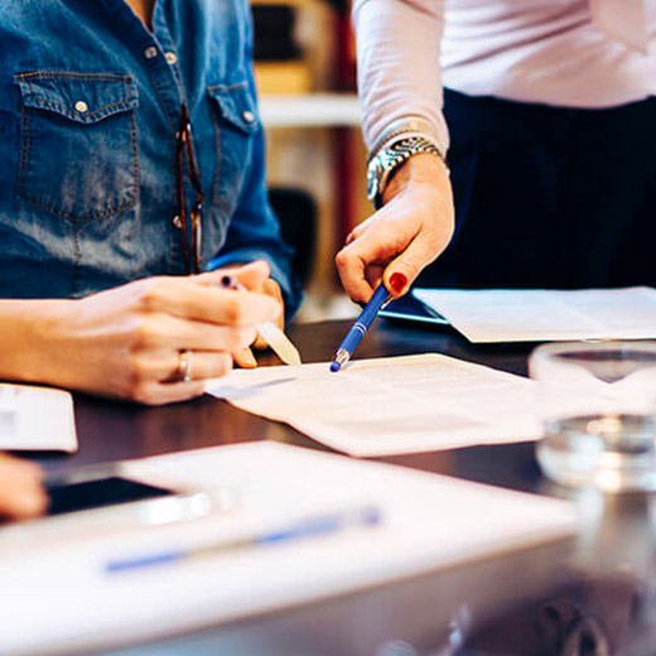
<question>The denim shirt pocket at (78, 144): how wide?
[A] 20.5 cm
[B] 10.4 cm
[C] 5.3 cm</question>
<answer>B</answer>
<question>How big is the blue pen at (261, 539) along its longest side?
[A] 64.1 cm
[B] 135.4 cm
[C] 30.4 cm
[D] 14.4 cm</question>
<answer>D</answer>
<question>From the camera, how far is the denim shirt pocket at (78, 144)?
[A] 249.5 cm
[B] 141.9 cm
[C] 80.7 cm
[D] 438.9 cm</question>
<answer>B</answer>
